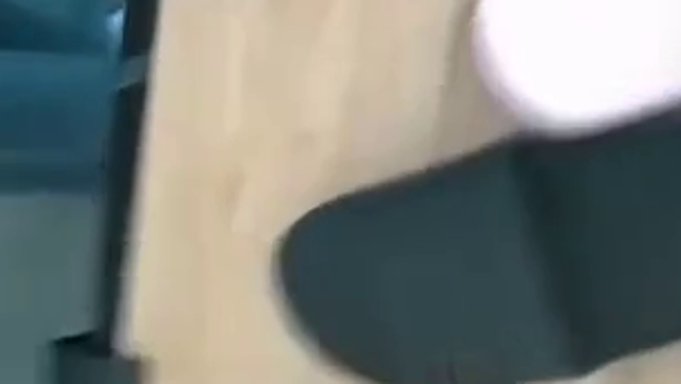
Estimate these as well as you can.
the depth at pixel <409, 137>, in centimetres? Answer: 32.0 centimeters
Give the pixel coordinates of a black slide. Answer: <603, 273>
